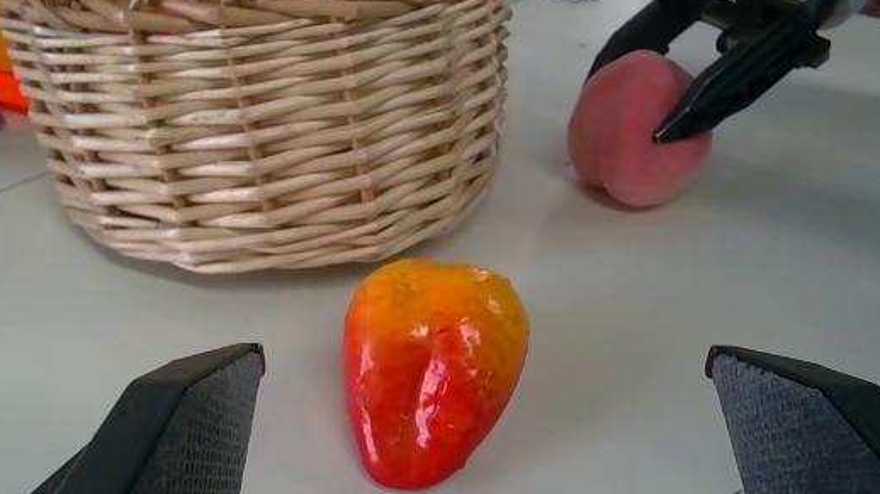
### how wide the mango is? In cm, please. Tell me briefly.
Just about 5.0cm.

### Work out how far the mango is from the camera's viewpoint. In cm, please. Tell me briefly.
I'd say 18.2cm.

